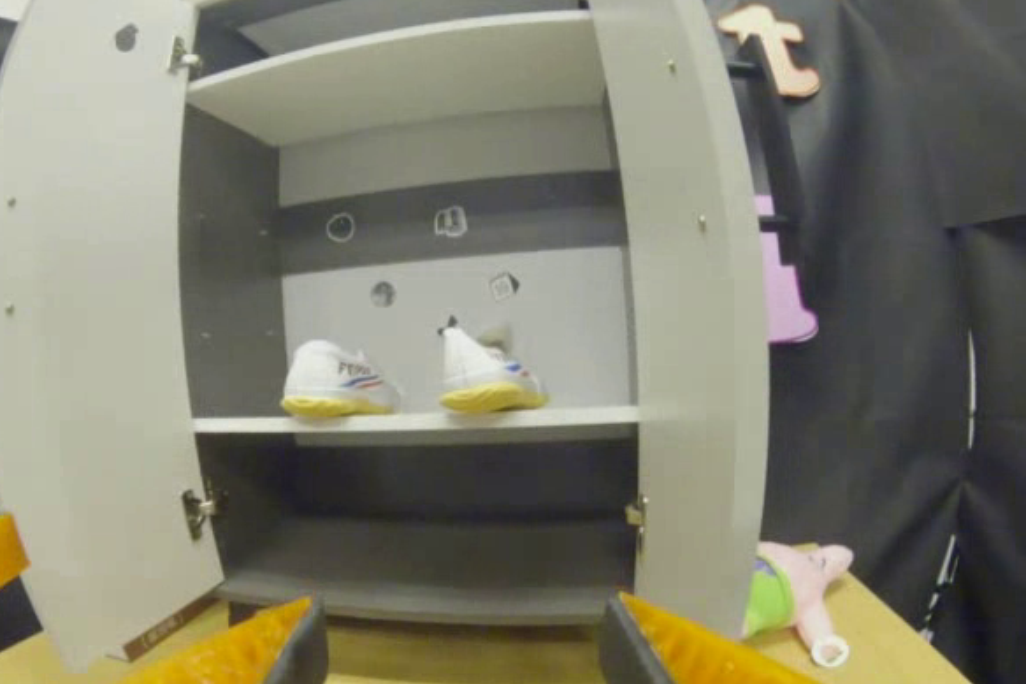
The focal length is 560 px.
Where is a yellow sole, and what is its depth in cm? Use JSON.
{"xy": [496, 398], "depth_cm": 46.7}
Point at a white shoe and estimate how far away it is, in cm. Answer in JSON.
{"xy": [332, 389], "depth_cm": 51.2}
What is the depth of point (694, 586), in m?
0.285
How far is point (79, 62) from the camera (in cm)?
34.0
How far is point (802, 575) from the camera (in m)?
0.599
